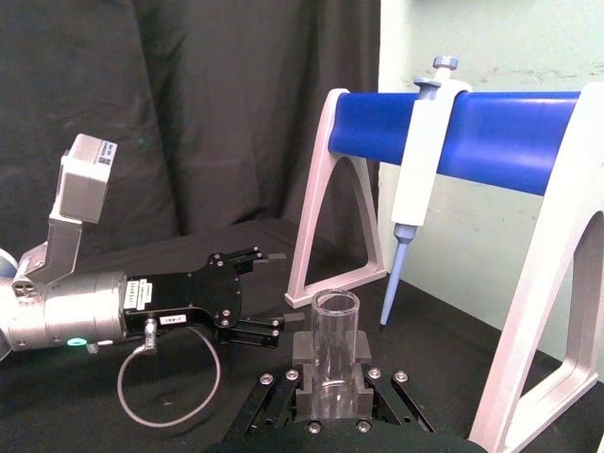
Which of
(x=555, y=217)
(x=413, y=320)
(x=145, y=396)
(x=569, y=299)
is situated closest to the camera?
(x=555, y=217)

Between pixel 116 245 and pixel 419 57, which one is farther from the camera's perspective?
pixel 419 57

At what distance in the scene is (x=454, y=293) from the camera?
2.770 feet

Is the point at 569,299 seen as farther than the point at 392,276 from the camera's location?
Yes

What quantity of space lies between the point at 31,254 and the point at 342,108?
13.17 inches

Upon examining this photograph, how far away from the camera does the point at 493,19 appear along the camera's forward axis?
0.634 metres

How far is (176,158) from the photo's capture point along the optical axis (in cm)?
70.6

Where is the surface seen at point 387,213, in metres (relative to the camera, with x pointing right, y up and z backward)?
(0.211, 0.033, -0.915)

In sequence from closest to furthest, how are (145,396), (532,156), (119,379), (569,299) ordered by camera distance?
(532,156), (119,379), (145,396), (569,299)

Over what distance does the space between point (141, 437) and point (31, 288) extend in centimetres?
16.0

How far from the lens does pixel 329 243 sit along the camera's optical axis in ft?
2.247

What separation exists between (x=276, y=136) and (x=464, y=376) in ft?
1.899

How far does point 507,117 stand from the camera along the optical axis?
0.889 feet

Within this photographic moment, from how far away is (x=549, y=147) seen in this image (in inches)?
9.70

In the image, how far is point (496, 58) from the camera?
0.645 metres

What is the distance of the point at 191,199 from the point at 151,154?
0.386 ft

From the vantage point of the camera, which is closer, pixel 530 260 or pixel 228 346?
pixel 530 260

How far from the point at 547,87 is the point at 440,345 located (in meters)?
0.464

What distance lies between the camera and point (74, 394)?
1.212 ft

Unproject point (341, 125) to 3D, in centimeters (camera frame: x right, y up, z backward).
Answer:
(4.6, 12.0, -43.4)

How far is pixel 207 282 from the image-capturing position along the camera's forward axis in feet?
1.100

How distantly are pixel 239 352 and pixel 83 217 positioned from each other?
0.823 ft

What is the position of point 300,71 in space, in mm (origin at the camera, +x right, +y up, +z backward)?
(-2, 324, -768)
